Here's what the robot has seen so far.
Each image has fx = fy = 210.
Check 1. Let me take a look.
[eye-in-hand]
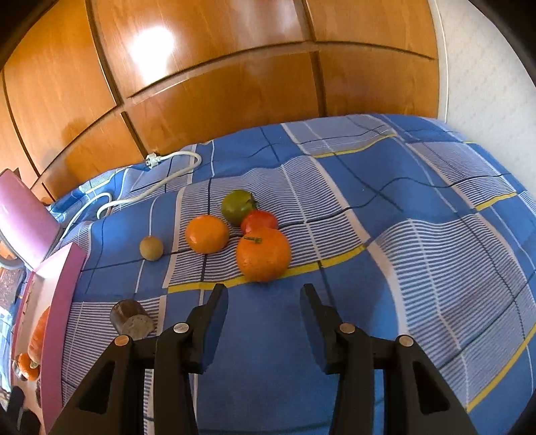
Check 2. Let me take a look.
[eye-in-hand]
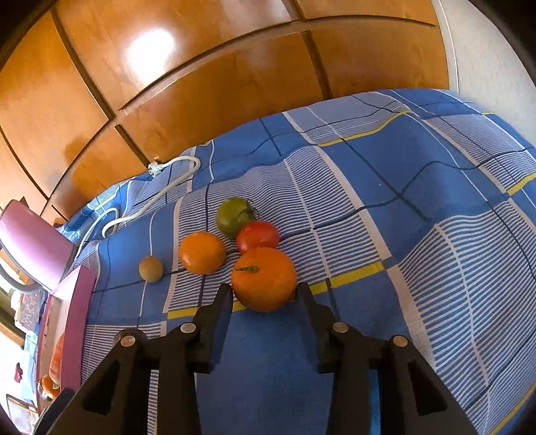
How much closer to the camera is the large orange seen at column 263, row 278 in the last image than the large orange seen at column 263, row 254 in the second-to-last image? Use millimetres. 25 mm
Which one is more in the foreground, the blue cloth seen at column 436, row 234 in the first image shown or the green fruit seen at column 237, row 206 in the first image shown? the blue cloth
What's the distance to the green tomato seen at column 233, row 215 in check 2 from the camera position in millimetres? about 159 mm
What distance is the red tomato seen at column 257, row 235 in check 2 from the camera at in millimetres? about 142 mm
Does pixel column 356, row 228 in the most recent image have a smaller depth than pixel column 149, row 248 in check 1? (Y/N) Y
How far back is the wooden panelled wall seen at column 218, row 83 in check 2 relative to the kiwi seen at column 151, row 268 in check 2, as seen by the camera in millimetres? about 109 mm
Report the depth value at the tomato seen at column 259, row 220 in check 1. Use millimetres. about 166 mm
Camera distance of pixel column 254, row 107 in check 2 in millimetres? about 324 mm
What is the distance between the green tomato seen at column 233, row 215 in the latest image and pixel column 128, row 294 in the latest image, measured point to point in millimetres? about 151 mm
